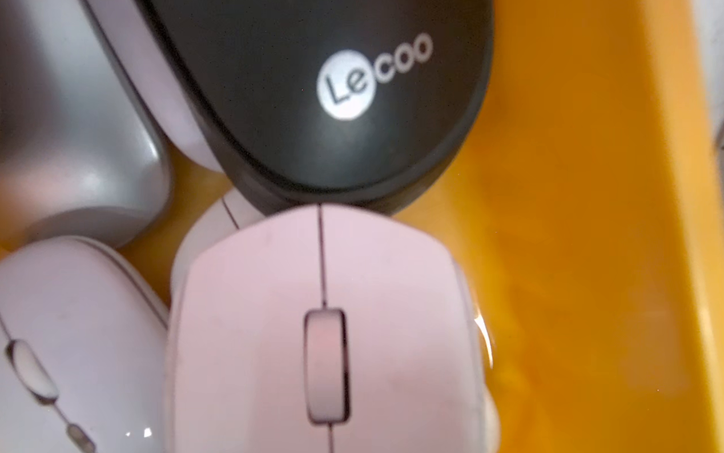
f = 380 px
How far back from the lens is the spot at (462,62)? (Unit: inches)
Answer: 2.6in
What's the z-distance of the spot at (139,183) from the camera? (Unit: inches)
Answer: 3.5in
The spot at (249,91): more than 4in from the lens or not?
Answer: No
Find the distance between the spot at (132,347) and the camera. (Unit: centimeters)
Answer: 8.4cm
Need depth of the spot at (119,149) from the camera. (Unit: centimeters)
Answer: 8.3cm
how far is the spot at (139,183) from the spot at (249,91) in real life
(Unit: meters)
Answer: 0.046m
